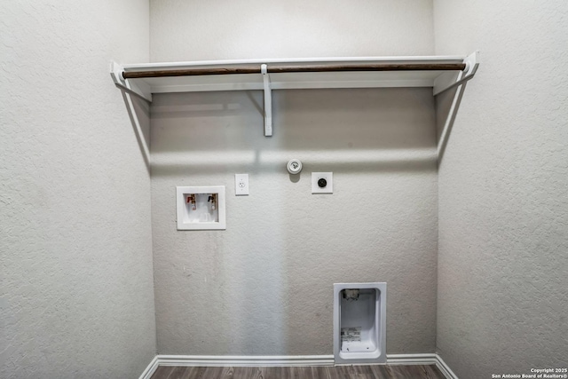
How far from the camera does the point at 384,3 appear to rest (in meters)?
1.27

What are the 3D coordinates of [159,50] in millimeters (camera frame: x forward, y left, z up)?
(1298, 744, 831)

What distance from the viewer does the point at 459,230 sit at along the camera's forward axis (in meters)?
1.12

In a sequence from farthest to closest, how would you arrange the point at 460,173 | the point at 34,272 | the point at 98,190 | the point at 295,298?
the point at 295,298 > the point at 460,173 > the point at 98,190 > the point at 34,272

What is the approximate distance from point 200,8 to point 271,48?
0.48m

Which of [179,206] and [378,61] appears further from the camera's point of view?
[179,206]

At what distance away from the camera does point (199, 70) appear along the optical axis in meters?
1.02

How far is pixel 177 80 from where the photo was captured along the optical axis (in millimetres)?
1167

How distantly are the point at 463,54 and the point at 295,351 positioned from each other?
6.06 ft

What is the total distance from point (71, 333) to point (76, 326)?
0.9 inches

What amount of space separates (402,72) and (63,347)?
6.10 feet

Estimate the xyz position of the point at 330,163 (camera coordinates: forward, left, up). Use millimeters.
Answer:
(1289, -276, 153)

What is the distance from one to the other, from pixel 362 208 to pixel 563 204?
0.74 meters

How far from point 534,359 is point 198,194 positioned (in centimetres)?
163

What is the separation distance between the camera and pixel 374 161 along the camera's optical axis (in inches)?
50.6

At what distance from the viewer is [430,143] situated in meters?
1.28

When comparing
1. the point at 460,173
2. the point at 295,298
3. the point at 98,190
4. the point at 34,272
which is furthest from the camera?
the point at 295,298

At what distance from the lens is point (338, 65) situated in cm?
101

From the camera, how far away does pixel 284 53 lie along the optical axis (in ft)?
4.21

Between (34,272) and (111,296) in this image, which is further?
(111,296)

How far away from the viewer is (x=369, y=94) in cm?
128

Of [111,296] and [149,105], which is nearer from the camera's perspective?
[111,296]

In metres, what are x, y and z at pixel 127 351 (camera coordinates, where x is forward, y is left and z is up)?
(1.08, 0.78, -0.81)
